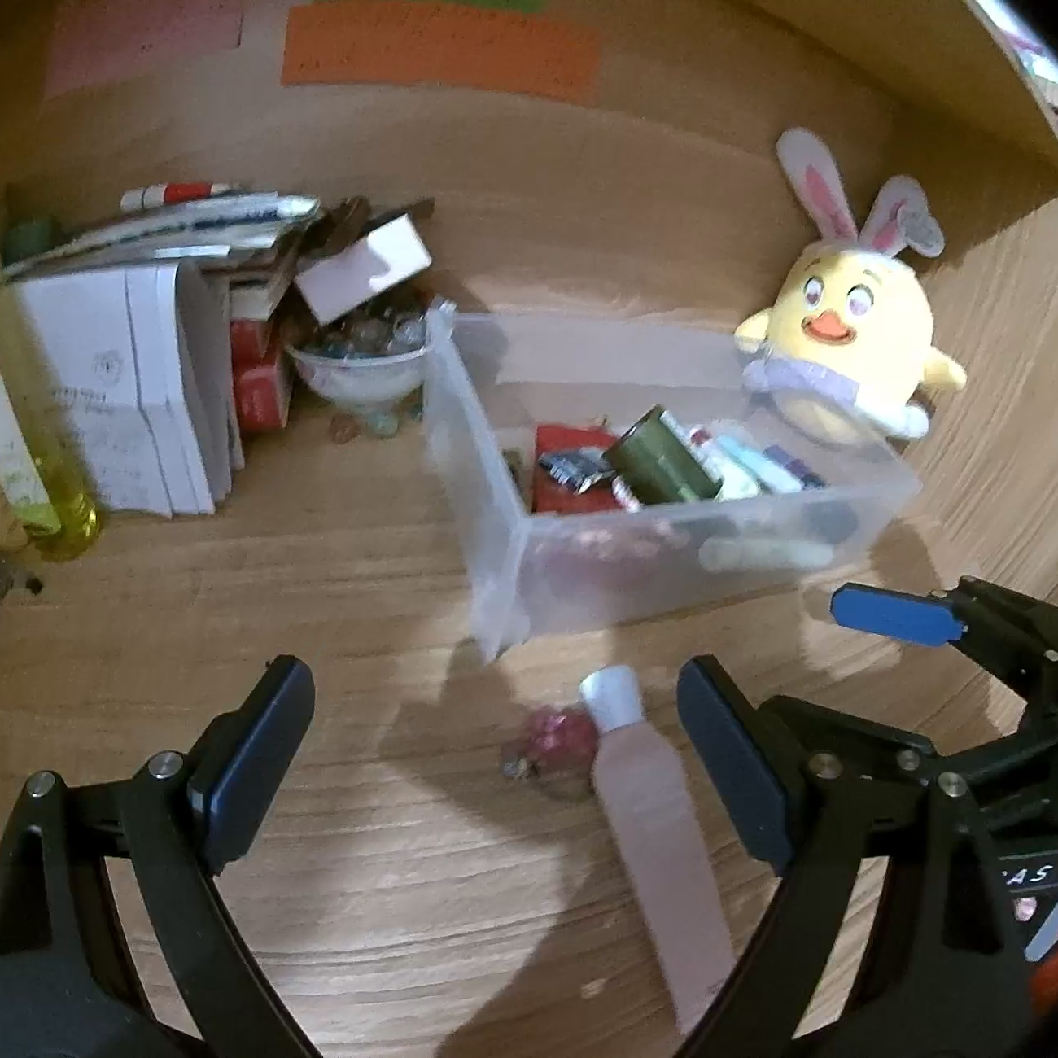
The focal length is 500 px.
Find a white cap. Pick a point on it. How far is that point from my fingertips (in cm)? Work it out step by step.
Where the fingertips would meet: pixel (494, 657), depth ~ 13.1 cm
White cap: pixel (611, 692), depth ~ 17.4 cm
Forward = object depth - fingertip depth = 17.4 - 13.1 = 4.3 cm
Right of the fingertips ~ 4.3 cm
Down from the fingertips ~ 2.6 cm
Total distance = sqrt(forward**2 + right**2 + down**2) = sqrt(4.3**2 + 4.3**2 + 2.6**2) = 6.6 cm
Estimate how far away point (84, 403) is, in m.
0.173
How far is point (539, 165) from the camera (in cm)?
28.1
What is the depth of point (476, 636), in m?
0.206
